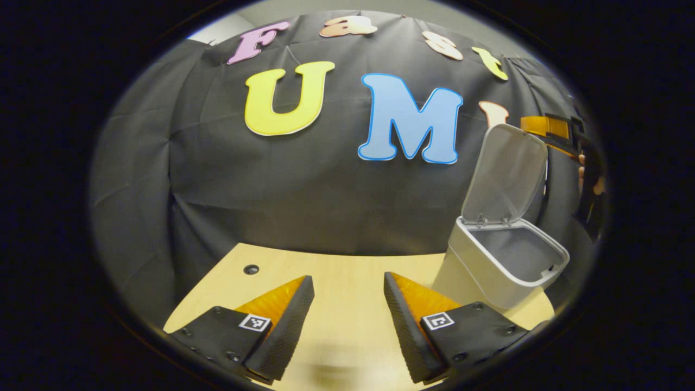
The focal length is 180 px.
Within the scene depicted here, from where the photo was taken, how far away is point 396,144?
1.658 ft

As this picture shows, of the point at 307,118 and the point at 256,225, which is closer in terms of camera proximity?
the point at 307,118

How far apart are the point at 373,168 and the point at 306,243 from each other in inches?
15.28

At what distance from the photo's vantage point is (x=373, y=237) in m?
0.609

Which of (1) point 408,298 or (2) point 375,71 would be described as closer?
(1) point 408,298

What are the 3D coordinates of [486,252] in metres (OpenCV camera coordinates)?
(0.184, 0.078, 0.165)

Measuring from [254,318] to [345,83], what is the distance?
0.637 meters

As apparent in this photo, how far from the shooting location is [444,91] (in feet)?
1.448

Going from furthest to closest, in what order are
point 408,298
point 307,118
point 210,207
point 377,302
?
point 210,207
point 307,118
point 377,302
point 408,298

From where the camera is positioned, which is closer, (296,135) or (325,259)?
(296,135)

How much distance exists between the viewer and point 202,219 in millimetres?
586

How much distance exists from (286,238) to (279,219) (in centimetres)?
9.0

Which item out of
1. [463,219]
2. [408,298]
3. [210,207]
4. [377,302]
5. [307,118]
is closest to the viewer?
[408,298]

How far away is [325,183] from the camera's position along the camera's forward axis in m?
0.545

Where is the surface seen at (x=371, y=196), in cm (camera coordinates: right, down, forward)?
(8.0, -1.4, 56.0)

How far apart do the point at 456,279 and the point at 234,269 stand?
64.3 cm

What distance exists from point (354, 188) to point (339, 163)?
3.95 inches

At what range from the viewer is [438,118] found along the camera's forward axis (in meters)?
0.476

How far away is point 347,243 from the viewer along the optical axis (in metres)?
0.615

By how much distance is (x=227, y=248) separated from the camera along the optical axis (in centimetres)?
63.4

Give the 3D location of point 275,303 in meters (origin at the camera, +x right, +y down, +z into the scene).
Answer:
(-0.048, 0.078, 0.090)

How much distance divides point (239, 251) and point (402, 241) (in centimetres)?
64.6

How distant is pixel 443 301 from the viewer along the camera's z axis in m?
0.086
